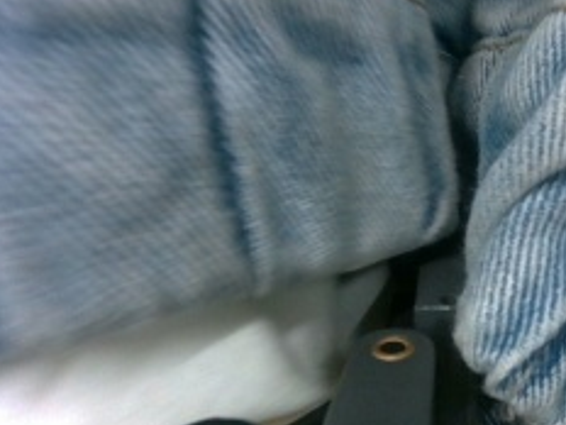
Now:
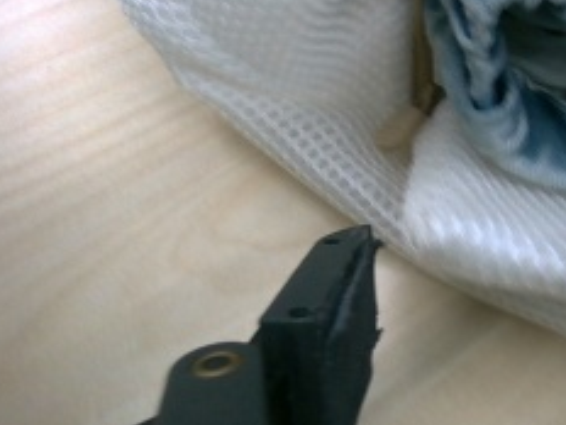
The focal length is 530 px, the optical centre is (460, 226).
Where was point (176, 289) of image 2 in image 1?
out of view
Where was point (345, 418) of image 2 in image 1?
on the gripper
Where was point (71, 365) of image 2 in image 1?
out of view
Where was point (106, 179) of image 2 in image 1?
out of view
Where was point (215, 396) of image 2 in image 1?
on the gripper
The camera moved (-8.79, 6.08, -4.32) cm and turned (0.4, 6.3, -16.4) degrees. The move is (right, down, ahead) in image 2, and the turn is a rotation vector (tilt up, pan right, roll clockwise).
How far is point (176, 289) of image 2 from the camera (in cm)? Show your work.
Match in image 1: out of view, so can't triangulate
Estimated depth ≈ 14.1 cm
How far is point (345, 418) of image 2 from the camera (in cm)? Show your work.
Match in image 1: it moves with the camera, so can't triangulate
Estimated depth ≈ 7.6 cm
